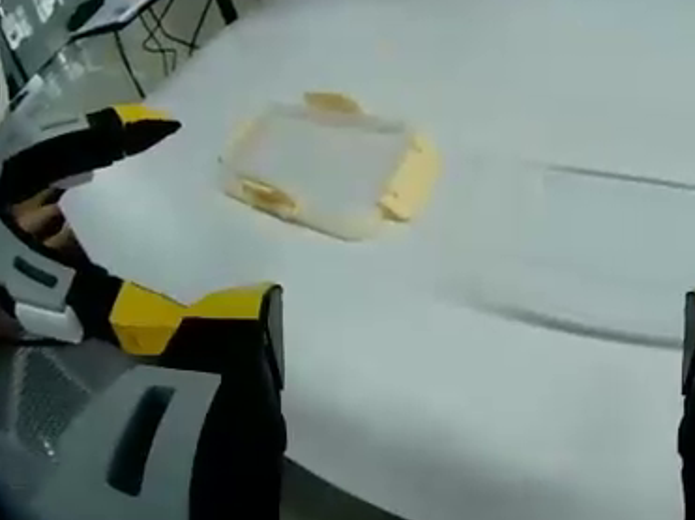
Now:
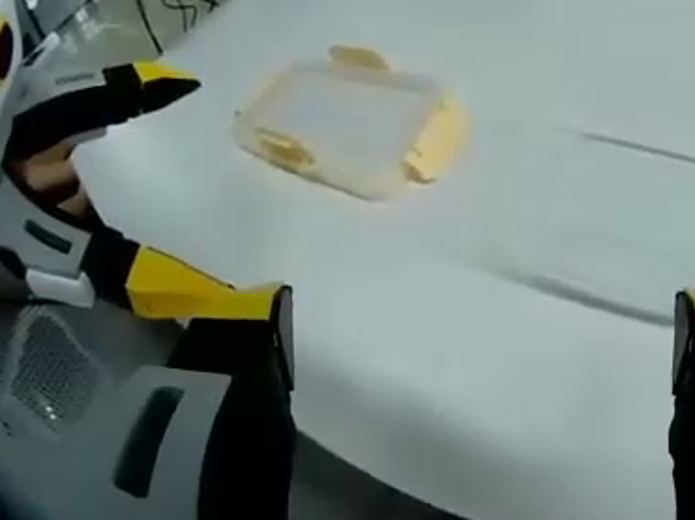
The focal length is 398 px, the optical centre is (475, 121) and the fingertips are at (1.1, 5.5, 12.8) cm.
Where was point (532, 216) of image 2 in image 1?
[507, 249]
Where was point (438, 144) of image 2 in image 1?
[412, 184]
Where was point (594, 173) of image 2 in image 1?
[565, 204]
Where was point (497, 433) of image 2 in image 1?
[494, 456]
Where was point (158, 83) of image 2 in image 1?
[139, 124]
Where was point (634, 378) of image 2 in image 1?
[622, 400]
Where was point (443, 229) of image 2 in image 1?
[421, 266]
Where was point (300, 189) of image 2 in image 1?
[282, 231]
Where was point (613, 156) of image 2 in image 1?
[582, 186]
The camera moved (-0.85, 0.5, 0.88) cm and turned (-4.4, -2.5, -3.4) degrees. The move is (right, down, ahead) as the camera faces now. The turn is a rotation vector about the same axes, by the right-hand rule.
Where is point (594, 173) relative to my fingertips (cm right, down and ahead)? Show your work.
Same point in image 1: (565, 204)
Lens distortion: too large to triangulate
Estimated depth: about 23.8 cm
Right of the camera: about 7.4 cm
Down from the camera: about 3.2 cm
From the fingertips = (right, down, depth) - fingertips = (7.4, 3.2, 23.8) - (1.1, 5.5, 12.8) = (6.3, -2.3, 11.0) cm
Between the fingers? no
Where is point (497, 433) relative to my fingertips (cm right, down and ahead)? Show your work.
Same point in image 1: (494, 456)
Lens distortion: too large to triangulate
Estimated depth: about 13.8 cm
Right of the camera: about 1.0 cm
Down from the camera: about 14.0 cm
From the fingertips = (right, down, depth) - fingertips = (1.0, 14.0, 13.8) - (1.1, 5.5, 12.8) = (-0.1, 8.5, 1.0) cm
Between the fingers? no
